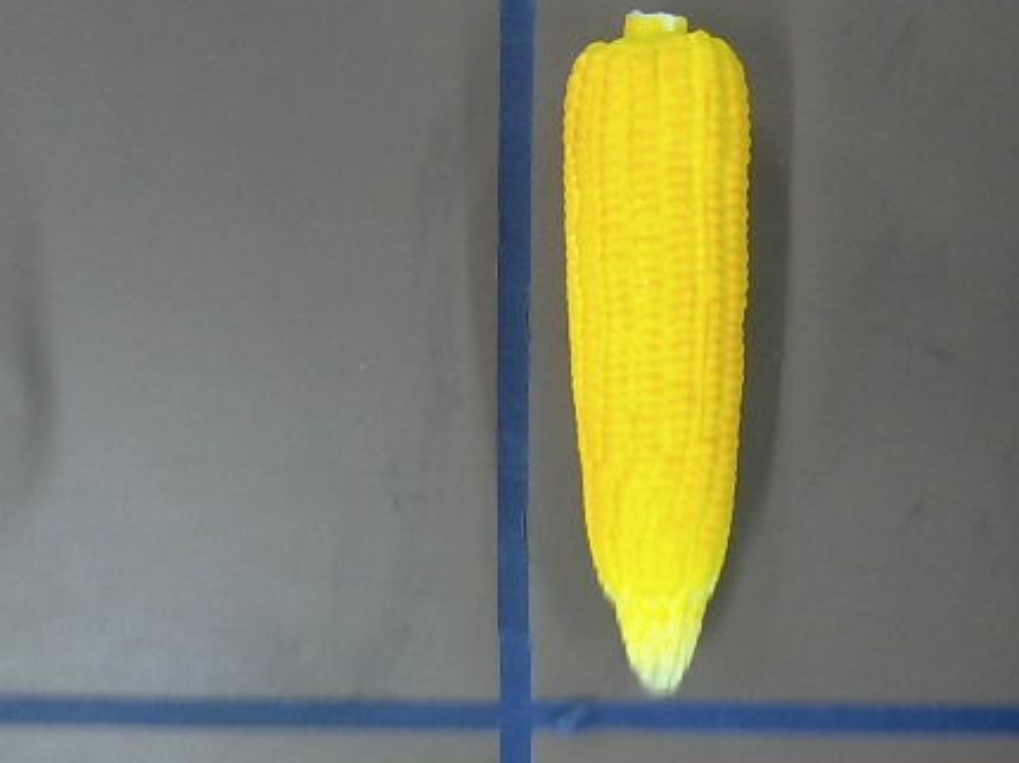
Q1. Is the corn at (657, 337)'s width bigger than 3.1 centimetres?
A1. yes

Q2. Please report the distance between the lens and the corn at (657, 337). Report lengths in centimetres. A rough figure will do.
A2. 29 centimetres

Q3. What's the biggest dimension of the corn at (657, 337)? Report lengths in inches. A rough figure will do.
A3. 7 inches

